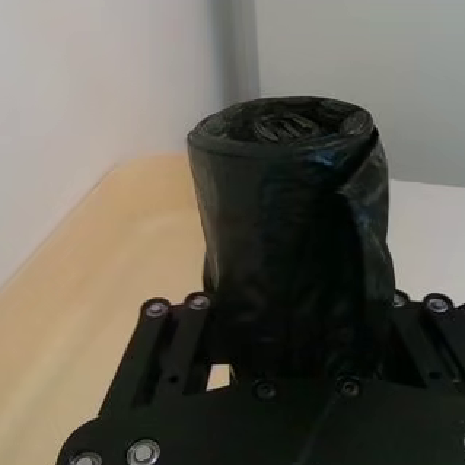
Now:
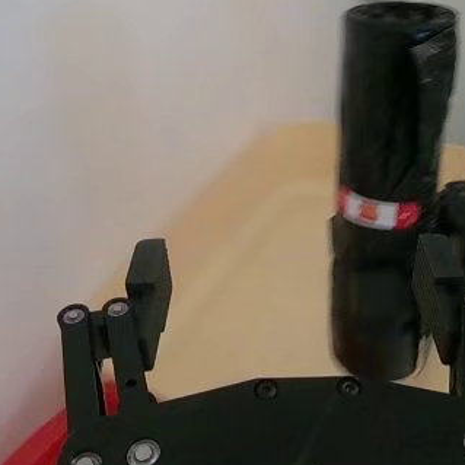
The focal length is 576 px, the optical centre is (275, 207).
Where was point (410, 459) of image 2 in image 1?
on the gripper
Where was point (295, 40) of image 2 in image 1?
[136, 66]
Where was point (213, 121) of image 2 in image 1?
[46, 166]
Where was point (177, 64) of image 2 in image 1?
out of view
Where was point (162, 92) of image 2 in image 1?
out of view
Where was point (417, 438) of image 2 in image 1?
on the gripper
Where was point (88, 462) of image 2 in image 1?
on the gripper
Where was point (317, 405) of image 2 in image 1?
on the gripper
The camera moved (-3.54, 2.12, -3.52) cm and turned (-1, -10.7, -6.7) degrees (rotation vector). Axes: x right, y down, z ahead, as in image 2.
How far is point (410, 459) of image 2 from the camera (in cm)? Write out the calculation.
In image 1: it moves with the camera, so can't triangulate
Depth ≈ 10.0 cm
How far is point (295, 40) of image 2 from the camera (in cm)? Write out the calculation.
In image 1: (136, 66)
Lens distortion: small
Corrected for the turn = (136, 66) rotated by (1, 10.7, 6.7) degrees = (263, 50)
Parallax in x = 263 − 295 = -32 px
Pixels from centre = 263 − 275 = -12 px
Depth = (focal length × move right − pixels from centre × move ahead) ÷ parallax = (576 × (-3.54) − (-12) × (-3.52)) ÷ (-32) = (-2039.04 − 42.24) ÷ (-32) = -2081.28 ÷ (-32) = 65.0 cm
